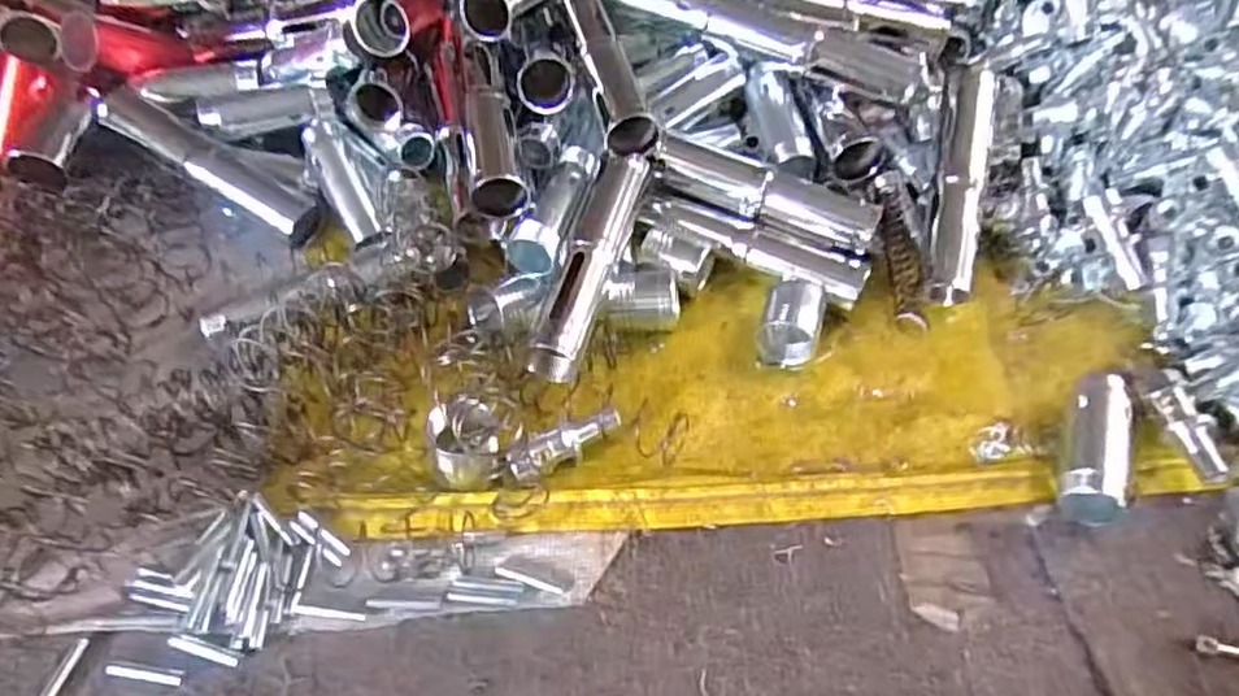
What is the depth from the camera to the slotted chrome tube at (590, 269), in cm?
36.7
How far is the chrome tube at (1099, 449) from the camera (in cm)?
34.0
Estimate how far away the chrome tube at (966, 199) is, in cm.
40.8
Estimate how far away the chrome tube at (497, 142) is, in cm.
40.0
